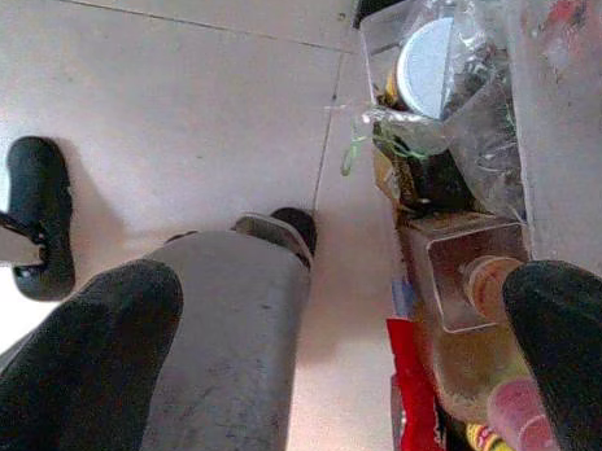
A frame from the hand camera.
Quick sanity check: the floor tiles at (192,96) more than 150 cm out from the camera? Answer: no
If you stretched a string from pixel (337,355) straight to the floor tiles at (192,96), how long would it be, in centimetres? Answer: around 35.4 cm
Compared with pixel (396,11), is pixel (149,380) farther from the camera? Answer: no
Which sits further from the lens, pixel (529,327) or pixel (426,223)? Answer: pixel (426,223)
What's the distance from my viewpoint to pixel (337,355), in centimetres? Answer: around 64.0 cm
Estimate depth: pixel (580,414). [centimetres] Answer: around 7.8 cm
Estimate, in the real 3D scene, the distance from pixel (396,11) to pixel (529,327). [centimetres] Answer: around 52.3 cm
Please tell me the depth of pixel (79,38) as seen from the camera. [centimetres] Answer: around 60.3 cm
